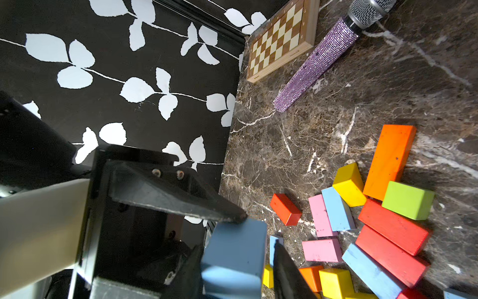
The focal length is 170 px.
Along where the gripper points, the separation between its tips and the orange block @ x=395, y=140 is 0.127m.
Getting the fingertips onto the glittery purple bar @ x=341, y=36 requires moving 0.160m to the right, 0.124m up and 0.247m forward.
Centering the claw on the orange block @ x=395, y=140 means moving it 0.191m to the right and 0.011m up.
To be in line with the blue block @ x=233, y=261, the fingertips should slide 0.002m to the left.
